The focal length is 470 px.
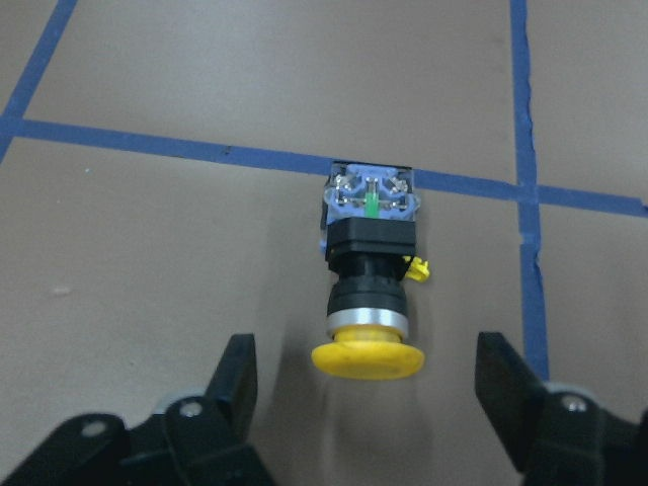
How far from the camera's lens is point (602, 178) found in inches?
8.80

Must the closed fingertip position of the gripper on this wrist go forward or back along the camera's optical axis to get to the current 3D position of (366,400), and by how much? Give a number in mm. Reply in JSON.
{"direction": "forward", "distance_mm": 19}

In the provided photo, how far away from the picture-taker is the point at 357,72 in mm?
239

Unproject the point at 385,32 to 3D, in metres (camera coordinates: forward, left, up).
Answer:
(0.250, -0.028, 0.110)

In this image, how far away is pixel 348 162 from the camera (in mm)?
205

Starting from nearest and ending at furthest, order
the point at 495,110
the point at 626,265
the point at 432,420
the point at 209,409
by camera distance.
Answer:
the point at 209,409 < the point at 432,420 < the point at 626,265 < the point at 495,110

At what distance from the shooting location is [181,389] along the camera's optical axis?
17.5 cm

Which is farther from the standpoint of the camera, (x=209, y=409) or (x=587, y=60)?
(x=587, y=60)

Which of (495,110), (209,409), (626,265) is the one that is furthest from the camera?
(495,110)

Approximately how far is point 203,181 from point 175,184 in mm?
12

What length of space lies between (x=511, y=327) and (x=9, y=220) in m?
0.212

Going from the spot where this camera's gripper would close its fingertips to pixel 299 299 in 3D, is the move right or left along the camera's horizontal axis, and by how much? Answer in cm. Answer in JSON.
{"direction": "left", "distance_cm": 2.5}

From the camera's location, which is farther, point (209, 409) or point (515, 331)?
point (515, 331)

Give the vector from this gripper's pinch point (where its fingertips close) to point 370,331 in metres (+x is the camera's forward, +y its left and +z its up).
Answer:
(0.002, -0.001, 0.008)

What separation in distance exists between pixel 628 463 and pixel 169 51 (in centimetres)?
24.3

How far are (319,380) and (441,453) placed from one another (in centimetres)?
5.2

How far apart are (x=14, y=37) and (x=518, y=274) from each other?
0.870ft

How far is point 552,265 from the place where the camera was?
205mm

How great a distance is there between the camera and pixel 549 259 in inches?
8.10

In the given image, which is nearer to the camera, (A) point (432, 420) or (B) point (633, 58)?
(A) point (432, 420)

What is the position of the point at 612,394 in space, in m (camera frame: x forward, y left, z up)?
(0.185, -0.110, -0.060)

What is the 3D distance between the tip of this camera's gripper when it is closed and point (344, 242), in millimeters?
42

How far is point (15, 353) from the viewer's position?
176 millimetres

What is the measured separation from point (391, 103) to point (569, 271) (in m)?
0.113

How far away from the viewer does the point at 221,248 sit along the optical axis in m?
0.198

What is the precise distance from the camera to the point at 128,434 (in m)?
0.104

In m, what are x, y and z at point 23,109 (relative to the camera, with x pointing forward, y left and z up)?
(0.217, 0.142, 0.061)
